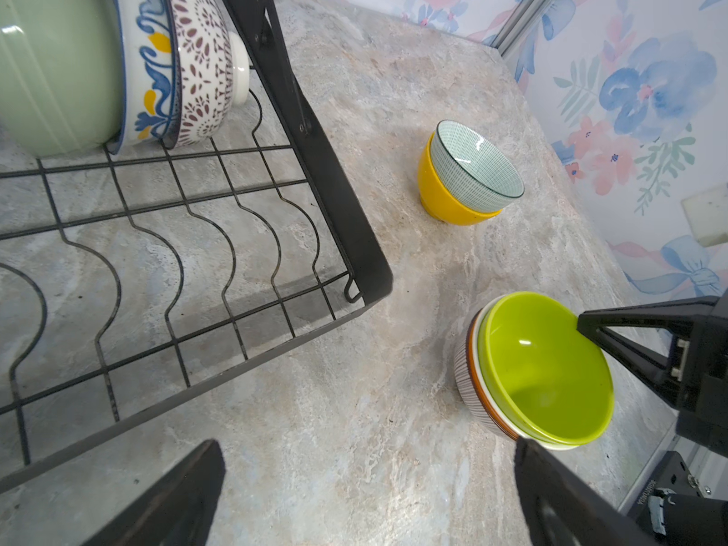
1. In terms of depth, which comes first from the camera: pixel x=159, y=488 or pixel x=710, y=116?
Pixel x=159, y=488.
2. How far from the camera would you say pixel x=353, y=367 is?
25.2 cm.
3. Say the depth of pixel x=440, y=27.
57.8 cm.
